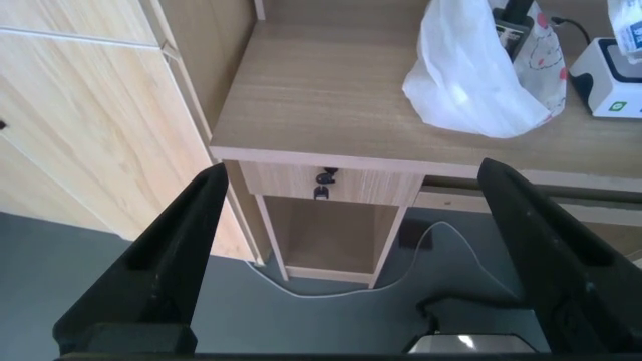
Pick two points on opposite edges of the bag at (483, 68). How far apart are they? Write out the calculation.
Physical size ≈ 22.1 cm
Endpoints: (415, 65), (565, 72)
Size in the image = √((565 − 415)² + (72 − 65)²) = 150 px
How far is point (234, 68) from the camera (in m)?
0.581
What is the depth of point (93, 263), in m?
1.097
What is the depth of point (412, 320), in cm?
97.8
